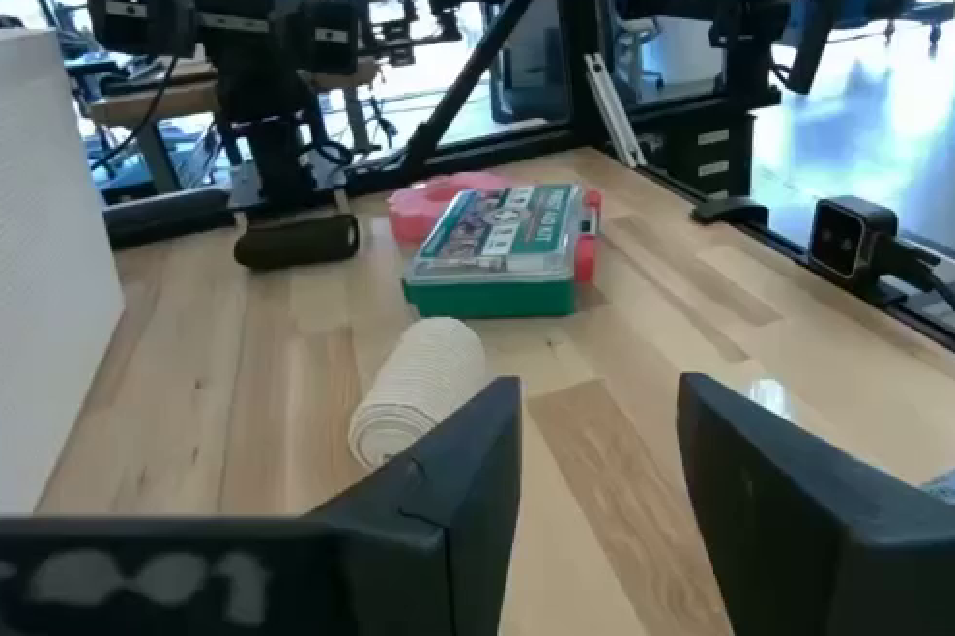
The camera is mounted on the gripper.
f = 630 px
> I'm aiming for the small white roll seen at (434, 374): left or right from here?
Left
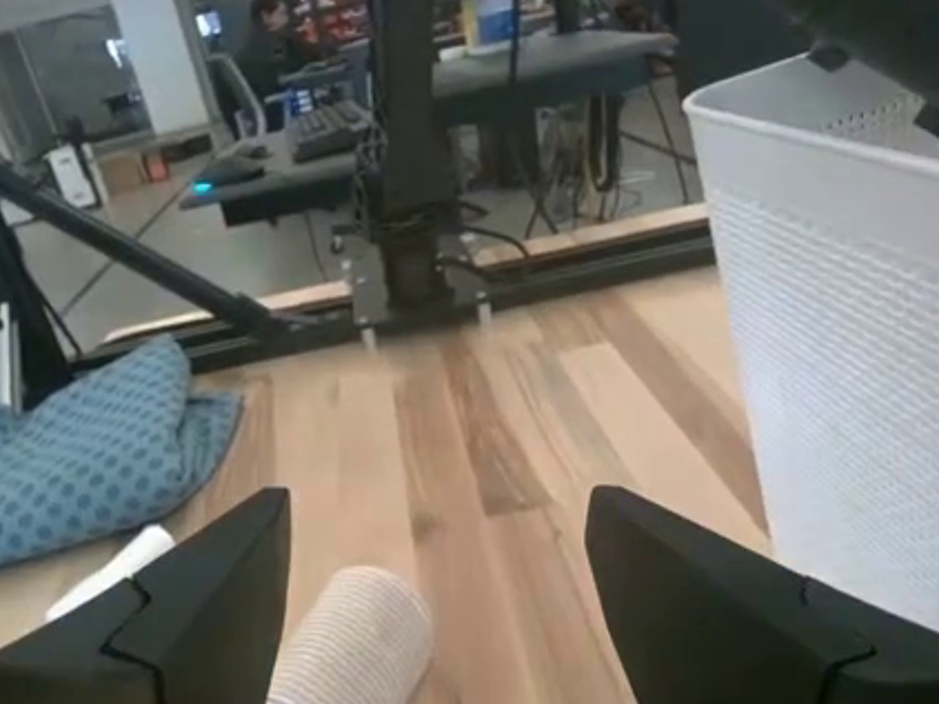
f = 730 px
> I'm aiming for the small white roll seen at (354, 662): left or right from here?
Left
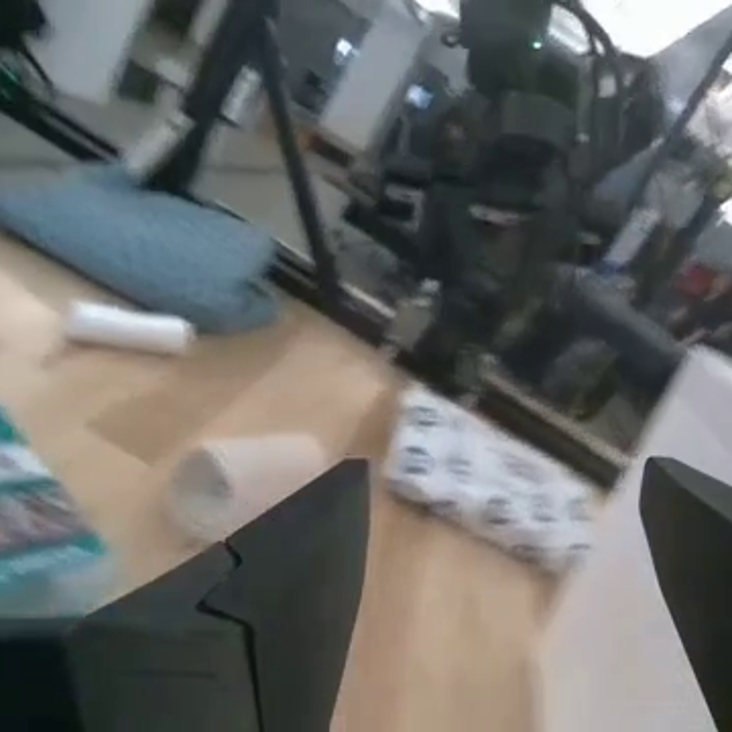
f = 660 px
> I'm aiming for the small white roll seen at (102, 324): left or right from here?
Left
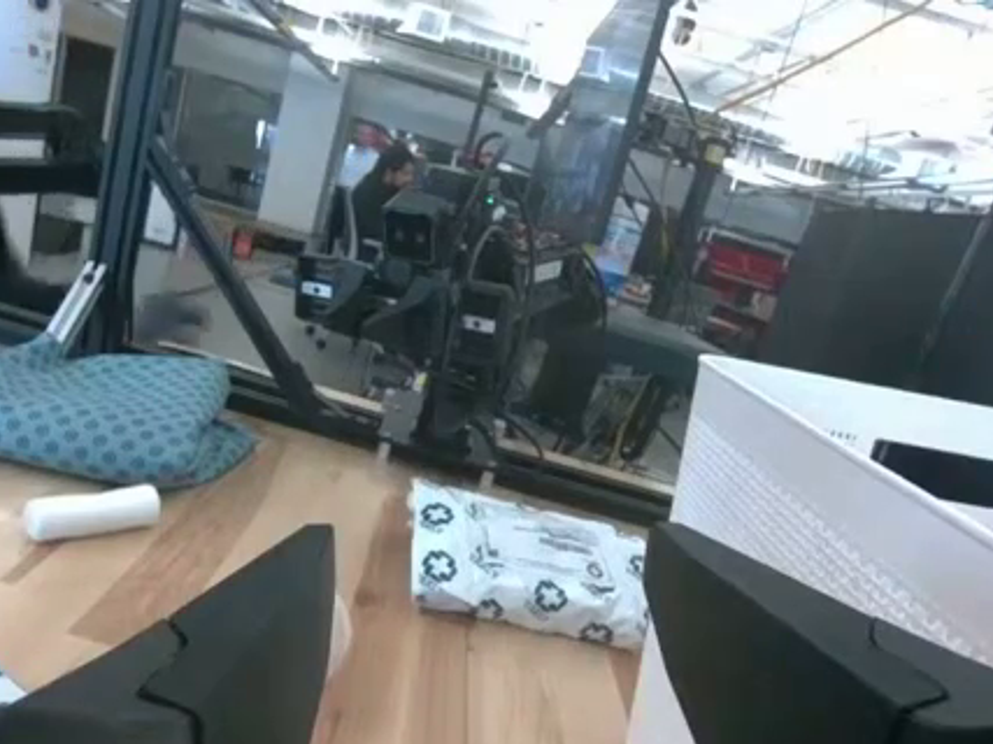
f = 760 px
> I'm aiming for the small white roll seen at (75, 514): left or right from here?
Left
